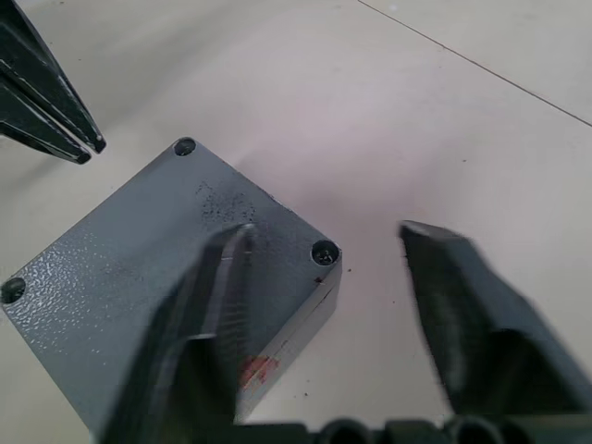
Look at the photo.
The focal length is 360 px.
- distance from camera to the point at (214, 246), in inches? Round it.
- 4 inches
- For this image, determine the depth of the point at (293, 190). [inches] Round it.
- 7 inches
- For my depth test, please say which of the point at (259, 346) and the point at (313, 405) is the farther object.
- the point at (313, 405)
